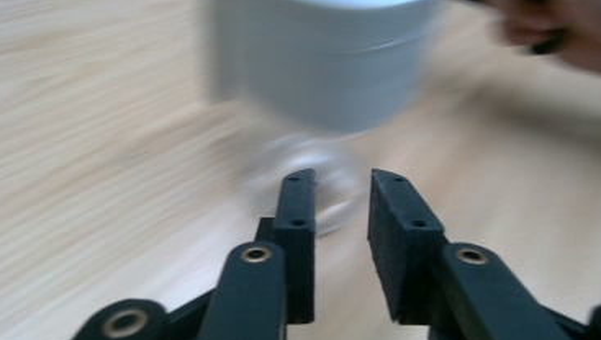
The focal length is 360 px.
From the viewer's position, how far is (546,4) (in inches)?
10.36

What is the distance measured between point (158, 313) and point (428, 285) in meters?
0.056

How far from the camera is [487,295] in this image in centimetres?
5.8

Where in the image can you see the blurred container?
[329, 58]

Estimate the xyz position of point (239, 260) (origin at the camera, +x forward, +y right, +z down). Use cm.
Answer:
(6.9, -1.2, 1.8)

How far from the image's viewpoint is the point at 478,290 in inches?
2.34

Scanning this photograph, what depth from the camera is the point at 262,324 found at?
52 millimetres

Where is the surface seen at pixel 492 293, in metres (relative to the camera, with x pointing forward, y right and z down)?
(0.059, 0.032, 0.021)

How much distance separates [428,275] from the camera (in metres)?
0.077

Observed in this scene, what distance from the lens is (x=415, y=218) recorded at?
7.9cm

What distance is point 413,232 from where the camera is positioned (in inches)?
2.92

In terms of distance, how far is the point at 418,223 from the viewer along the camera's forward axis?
78mm
